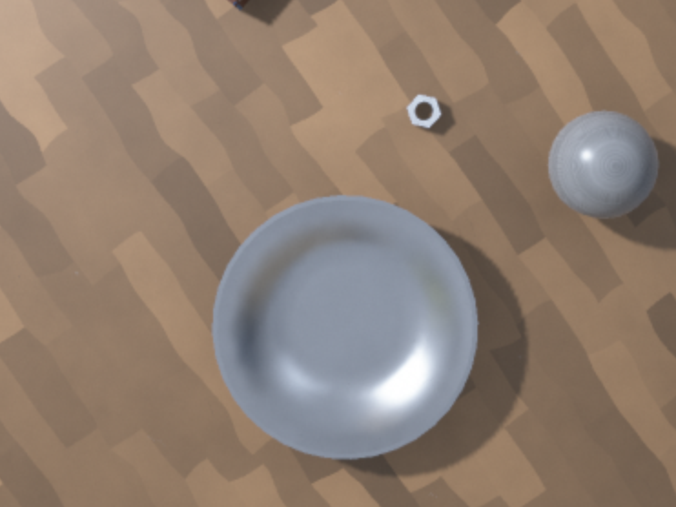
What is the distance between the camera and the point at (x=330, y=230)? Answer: 58.4 centimetres
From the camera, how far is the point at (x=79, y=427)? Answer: 62.4 centimetres
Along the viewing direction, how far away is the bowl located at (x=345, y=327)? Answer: 59.9 centimetres
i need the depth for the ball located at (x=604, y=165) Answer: 51.4 centimetres
